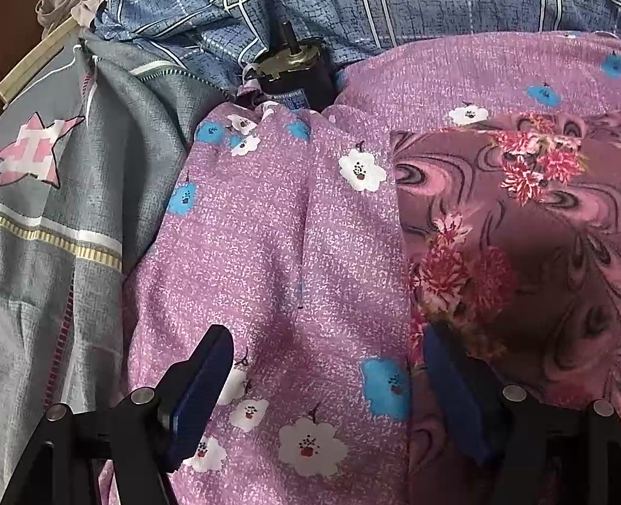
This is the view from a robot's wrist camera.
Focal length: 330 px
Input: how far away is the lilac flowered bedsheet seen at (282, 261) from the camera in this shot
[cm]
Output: 14.7
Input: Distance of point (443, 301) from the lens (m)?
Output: 0.118
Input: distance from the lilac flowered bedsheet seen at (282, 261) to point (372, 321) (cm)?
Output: 4.8
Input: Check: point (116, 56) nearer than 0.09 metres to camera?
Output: no
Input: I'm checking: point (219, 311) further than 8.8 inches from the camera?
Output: no
